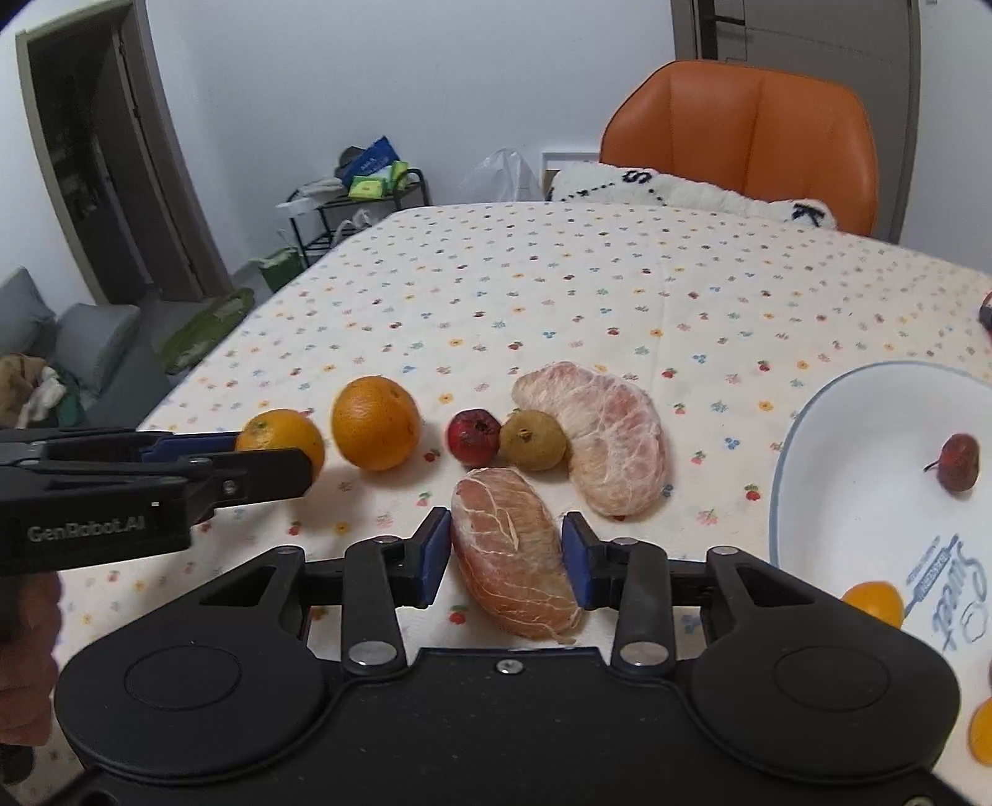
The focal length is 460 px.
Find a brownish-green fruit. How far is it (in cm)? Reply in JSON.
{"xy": [534, 439], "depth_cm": 18.3}
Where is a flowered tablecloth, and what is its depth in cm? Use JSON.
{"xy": [558, 298], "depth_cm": 29.7}
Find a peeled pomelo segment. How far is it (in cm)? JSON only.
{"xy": [518, 562], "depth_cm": 12.2}
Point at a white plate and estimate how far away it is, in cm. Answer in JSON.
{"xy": [837, 496], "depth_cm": 14.5}
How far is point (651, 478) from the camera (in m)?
0.166
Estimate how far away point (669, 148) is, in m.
0.658
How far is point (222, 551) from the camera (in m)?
0.180
